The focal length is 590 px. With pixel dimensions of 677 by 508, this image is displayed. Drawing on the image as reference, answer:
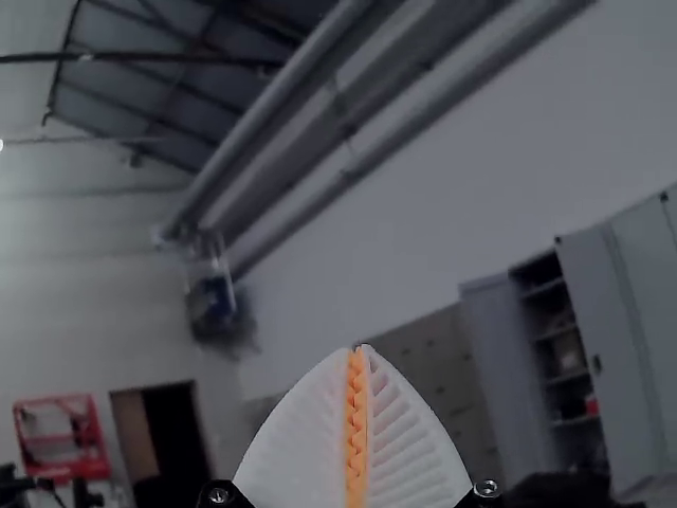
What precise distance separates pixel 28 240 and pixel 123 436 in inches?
84.94

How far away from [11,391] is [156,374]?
1582mm

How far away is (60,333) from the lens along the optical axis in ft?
16.242

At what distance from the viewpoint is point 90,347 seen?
510.0cm

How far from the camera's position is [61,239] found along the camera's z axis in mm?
5162

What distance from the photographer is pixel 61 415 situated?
4873 mm

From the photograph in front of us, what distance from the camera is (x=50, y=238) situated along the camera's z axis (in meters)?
5.098

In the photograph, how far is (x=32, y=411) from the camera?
15.368 feet

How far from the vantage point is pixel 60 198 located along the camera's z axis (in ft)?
17.211

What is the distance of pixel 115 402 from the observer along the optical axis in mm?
5232

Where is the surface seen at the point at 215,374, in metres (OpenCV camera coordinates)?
(-1.345, 1.121, 5.816)

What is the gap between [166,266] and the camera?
574.0 cm

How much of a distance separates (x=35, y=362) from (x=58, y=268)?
968 mm

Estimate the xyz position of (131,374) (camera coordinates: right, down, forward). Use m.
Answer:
(-2.095, 1.066, 5.292)

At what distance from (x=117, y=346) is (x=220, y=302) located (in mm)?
1172

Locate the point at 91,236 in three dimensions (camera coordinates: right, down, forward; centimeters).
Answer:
(-254.7, -28.4, 535.2)

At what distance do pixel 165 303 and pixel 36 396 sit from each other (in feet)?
5.645

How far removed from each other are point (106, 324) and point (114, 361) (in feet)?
1.213
